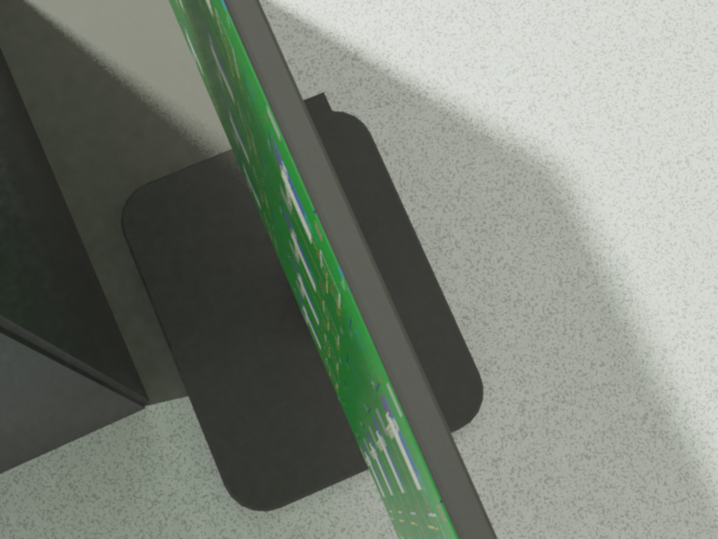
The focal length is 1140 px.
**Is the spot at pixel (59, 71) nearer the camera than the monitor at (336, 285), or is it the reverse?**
the monitor at (336, 285)

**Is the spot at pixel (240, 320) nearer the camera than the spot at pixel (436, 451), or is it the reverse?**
the spot at pixel (436, 451)

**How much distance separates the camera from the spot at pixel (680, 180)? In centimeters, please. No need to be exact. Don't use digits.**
seventy-four centimetres

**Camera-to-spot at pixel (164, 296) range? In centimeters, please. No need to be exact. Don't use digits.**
seventy-one centimetres

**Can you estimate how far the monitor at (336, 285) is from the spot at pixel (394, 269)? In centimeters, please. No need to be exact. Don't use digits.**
thirty-nine centimetres

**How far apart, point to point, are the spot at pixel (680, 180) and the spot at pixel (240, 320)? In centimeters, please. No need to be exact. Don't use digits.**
thirty centimetres

